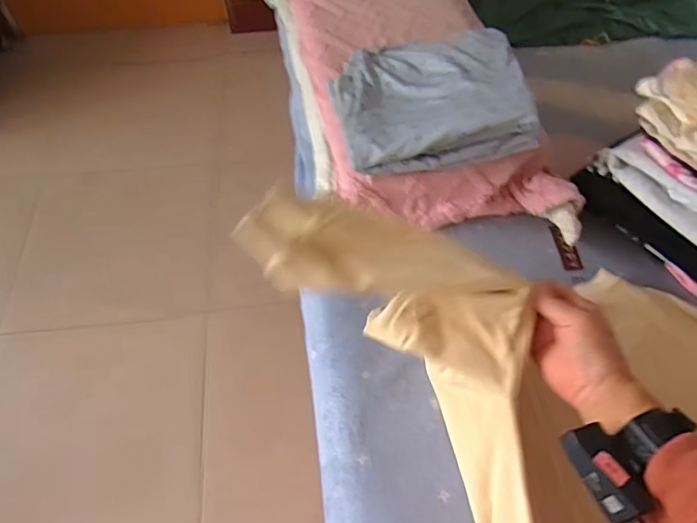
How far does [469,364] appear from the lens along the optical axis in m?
0.493

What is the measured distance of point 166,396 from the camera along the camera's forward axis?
166.6 centimetres

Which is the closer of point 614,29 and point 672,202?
point 672,202

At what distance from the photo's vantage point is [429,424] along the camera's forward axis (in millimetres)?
565

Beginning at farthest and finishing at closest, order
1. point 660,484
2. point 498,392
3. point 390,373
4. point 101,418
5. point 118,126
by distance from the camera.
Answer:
point 118,126 > point 101,418 > point 390,373 > point 498,392 > point 660,484

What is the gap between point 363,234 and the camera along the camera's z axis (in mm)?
466

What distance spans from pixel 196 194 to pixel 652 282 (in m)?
1.650

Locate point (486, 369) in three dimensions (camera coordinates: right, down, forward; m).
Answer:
(0.134, 0.105, 0.487)

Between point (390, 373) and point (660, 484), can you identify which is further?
point (390, 373)

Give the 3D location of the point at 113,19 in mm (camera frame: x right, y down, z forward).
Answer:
(-926, -951, 1972)

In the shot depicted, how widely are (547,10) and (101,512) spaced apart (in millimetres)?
1709

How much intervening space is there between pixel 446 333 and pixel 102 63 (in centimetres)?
201.5

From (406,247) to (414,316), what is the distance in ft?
0.275

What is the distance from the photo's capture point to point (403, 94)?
2.394ft

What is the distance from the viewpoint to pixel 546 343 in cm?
48.3

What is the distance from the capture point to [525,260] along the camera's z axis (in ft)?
2.299

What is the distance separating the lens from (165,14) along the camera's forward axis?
2028mm

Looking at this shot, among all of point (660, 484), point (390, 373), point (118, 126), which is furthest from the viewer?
point (118, 126)

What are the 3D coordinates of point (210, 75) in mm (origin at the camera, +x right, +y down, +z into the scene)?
(-581, -782, 2114)

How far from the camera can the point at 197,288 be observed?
6.181ft

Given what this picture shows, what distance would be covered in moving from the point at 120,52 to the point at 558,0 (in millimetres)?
1694

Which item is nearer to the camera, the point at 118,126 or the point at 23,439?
the point at 23,439

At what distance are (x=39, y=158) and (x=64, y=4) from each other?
0.603 m
